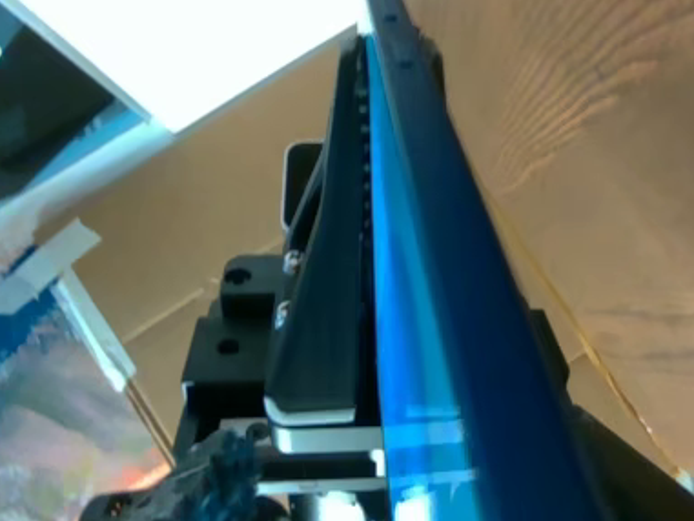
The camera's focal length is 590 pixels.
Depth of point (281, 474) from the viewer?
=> By my estimate, point (281, 474) is 5.3 inches from the camera.
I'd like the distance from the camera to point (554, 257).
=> The depth of point (554, 257) is 30.0 inches.
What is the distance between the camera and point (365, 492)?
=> The z-distance from the camera to point (365, 492) is 5.5 inches.
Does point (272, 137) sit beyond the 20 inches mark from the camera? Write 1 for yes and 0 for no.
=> 1
